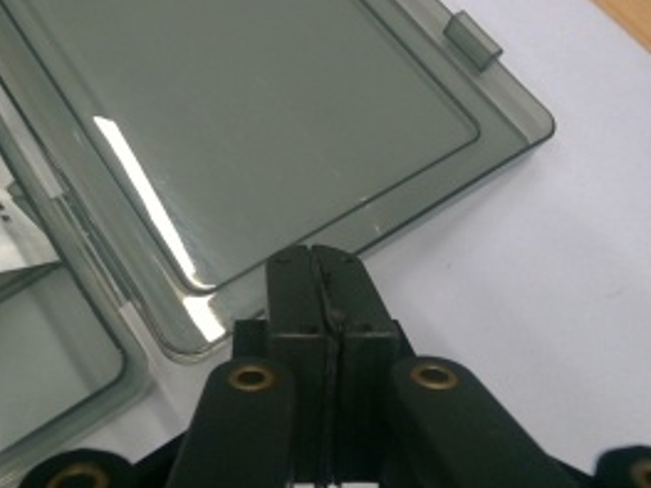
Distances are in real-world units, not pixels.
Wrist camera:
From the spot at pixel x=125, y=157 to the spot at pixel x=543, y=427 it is fourteen centimetres.
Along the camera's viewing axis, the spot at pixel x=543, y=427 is fifteen centimetres out.
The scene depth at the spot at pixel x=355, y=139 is eighteen centimetres.
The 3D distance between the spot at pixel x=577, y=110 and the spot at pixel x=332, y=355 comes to fifteen centimetres.
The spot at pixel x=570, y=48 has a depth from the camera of twenty centimetres.
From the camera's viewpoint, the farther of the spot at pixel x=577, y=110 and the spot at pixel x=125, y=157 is the spot at pixel x=577, y=110.
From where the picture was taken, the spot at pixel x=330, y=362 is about eight centimetres away.
